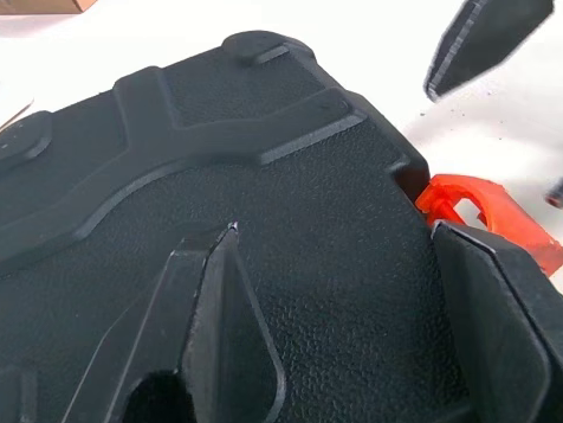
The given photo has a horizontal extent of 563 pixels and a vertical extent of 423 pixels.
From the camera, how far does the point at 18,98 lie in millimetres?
286

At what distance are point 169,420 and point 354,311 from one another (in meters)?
0.047

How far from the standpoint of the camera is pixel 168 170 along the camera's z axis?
139 mm

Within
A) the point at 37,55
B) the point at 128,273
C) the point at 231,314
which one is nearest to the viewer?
the point at 231,314

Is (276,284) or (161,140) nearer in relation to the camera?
(276,284)

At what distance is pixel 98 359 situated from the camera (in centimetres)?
6.1

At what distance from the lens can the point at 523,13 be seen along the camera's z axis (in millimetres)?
143

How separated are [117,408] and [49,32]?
339mm

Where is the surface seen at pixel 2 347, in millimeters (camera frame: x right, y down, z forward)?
(-65, 32, 110)

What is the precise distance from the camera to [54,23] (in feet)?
1.104

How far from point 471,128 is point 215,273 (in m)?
0.143

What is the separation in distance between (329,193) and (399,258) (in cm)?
2.7

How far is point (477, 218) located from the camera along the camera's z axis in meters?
0.108

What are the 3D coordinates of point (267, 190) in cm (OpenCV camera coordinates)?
(-0.4, -0.6, 12.5)

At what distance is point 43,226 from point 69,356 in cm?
5.1

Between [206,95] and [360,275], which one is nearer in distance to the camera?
[360,275]

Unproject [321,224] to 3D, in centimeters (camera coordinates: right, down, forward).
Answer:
(1.0, 0.3, 11.4)

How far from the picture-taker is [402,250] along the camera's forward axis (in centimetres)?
10.3

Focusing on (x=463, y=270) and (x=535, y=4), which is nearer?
(x=463, y=270)

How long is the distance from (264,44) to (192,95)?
3.4cm

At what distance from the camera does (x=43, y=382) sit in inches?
3.78

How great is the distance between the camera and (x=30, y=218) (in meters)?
0.136

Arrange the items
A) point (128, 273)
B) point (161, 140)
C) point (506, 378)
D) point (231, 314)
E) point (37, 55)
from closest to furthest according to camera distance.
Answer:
point (506, 378)
point (231, 314)
point (128, 273)
point (161, 140)
point (37, 55)
